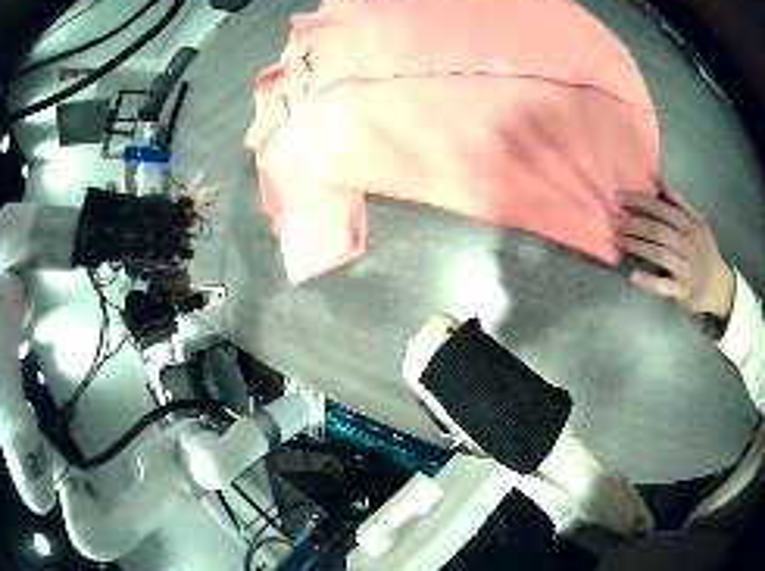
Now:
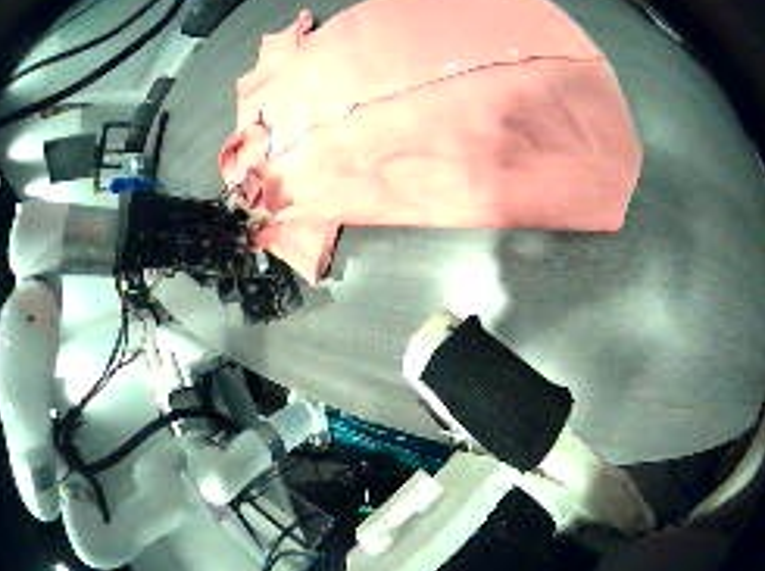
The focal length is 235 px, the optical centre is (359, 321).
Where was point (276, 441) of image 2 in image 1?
[274, 431]
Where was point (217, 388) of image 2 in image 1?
[209, 367]
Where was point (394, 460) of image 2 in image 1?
[392, 459]
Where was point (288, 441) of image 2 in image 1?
[285, 432]
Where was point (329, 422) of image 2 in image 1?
[327, 416]
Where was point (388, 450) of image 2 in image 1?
[386, 449]
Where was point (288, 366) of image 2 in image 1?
[289, 353]
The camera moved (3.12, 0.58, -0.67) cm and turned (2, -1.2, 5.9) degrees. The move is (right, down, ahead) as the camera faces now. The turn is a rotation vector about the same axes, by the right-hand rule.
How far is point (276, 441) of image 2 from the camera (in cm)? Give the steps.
In image 1: (274, 431)
Lens distortion: too large to triangulate
Depth ≈ 45.9 cm
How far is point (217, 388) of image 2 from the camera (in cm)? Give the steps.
In image 1: (209, 367)
Lens distortion: too large to triangulate
Depth ≈ 158.0 cm
